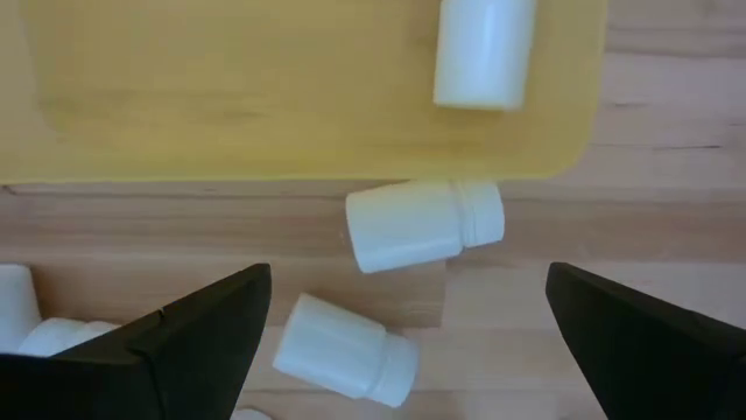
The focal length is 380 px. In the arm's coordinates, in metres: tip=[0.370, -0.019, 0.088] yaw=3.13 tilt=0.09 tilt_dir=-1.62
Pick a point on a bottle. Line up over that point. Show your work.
Bottle: pixel (415, 219)
Spot straight below the gripper: (398, 216)
Offset right in the image ≈ 0.008 m
Offset up in the image ≈ -0.001 m
Image right, in the arm's axes = (cos(yaw), sin(yaw)) = (cos(3.13), sin(3.13)) = (-1.000, 0.012)
Image up, in the arm's axes = (-sin(yaw), cos(yaw)) = (-0.012, -1.000)
Move = offset right · image right + offset up · image up = 0.008 · (-1.000, 0.012) + (-0.001) · (-0.012, -1.000) = (-0.008, 0.001) m
Target = tip + move = (0.370, -0.019) + (-0.008, 0.001) = (0.362, -0.018) m
Length of the move = √((-0.008)² + 0.001²) = 0.008 m
Lined up to begin with (within 0.02 m)? 0.008 < 0.02, so yes
